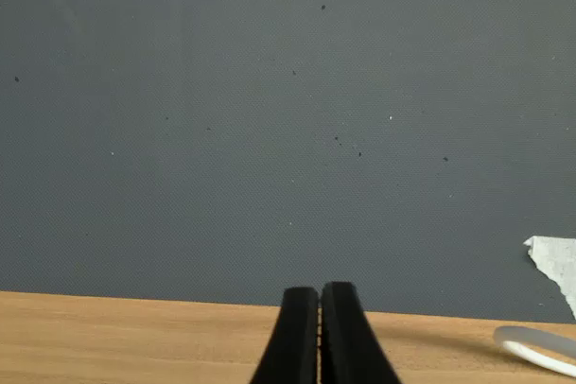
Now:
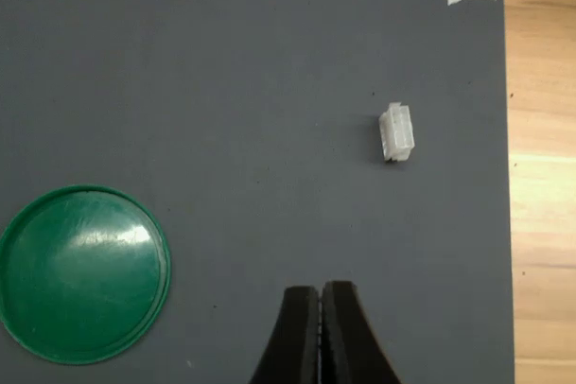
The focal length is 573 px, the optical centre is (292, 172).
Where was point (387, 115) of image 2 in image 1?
out of view
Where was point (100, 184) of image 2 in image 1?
out of view
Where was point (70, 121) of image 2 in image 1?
out of view
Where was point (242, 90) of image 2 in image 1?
out of view
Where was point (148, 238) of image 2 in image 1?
out of view
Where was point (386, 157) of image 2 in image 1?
out of view
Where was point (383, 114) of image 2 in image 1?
out of view
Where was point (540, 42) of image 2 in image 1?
out of view
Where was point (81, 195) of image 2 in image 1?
out of view
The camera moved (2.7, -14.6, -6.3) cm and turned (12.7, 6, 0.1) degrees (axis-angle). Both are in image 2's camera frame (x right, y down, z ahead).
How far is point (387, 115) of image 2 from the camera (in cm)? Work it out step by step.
In image 1: out of view, so can't triangulate
Estimated depth: about 30.2 cm
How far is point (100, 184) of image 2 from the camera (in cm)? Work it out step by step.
In image 1: out of view, so can't triangulate
Estimated depth: about 30.4 cm
